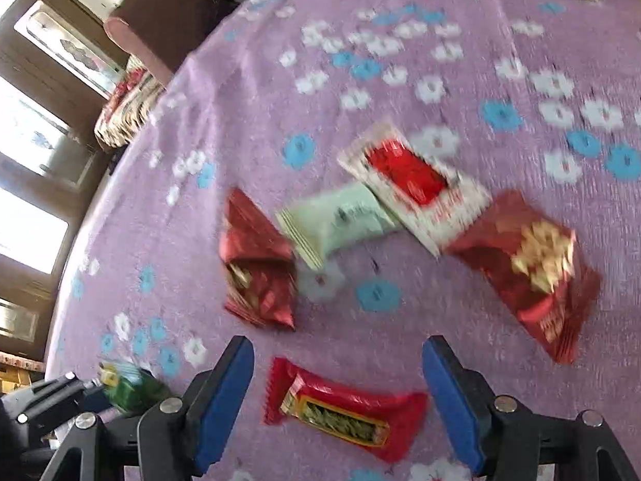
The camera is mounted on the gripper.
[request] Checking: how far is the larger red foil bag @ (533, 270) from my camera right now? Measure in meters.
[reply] 0.093 m
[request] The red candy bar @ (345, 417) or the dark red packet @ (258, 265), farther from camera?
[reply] the dark red packet
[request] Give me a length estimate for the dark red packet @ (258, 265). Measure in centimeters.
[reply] 6.1 cm
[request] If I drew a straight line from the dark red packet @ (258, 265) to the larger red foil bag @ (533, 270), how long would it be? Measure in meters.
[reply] 0.113 m
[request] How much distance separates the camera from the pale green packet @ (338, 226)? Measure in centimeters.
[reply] 14.0 cm
